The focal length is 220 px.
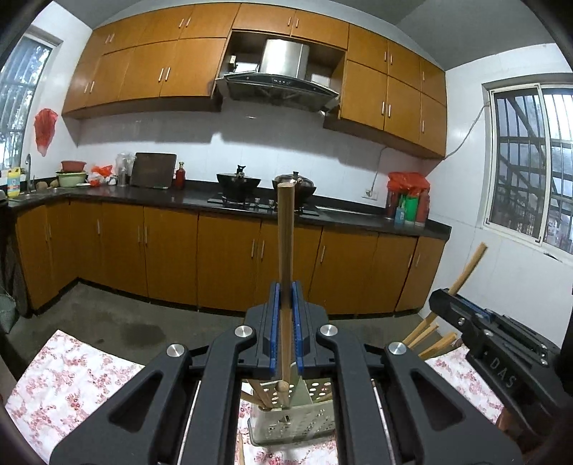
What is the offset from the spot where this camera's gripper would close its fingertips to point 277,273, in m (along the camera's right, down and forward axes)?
(-0.056, 0.231, 1.278)

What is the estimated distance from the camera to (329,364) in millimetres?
67

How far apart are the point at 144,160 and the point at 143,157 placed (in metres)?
0.03

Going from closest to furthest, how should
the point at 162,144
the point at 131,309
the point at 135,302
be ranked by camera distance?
the point at 131,309 → the point at 135,302 → the point at 162,144

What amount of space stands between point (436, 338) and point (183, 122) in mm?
2839

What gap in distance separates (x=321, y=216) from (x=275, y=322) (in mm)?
1387

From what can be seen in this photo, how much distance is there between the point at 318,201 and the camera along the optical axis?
1901 millimetres

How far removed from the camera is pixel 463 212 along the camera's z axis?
54.55 inches

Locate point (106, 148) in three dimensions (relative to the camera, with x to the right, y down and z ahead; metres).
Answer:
(-1.733, -0.806, 1.496)

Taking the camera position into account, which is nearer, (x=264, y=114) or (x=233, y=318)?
(x=233, y=318)

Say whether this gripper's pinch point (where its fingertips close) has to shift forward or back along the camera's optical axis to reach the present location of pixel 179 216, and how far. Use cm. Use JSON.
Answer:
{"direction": "forward", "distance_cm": 109.4}

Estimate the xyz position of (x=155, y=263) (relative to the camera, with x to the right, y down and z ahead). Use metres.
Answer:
(-0.862, 0.207, 1.279)

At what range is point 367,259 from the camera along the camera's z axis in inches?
58.12

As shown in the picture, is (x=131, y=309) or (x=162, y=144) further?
(x=162, y=144)

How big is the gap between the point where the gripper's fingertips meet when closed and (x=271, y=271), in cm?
128.9

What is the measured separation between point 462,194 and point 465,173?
0.18 m

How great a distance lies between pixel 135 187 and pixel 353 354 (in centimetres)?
199.3

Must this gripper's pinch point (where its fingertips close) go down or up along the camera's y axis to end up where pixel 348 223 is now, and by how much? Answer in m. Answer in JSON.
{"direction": "up", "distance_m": 0.096}

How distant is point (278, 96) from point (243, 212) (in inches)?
37.20

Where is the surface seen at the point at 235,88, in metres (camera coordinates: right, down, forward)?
(-0.366, -1.046, 1.333)

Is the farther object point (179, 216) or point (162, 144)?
point (162, 144)

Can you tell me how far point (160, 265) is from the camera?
128.7cm

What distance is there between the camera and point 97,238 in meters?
1.17

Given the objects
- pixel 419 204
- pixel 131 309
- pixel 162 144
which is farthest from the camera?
pixel 419 204

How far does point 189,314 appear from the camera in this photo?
1.39 m

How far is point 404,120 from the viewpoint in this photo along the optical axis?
1458 millimetres

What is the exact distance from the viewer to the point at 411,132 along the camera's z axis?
1491 millimetres
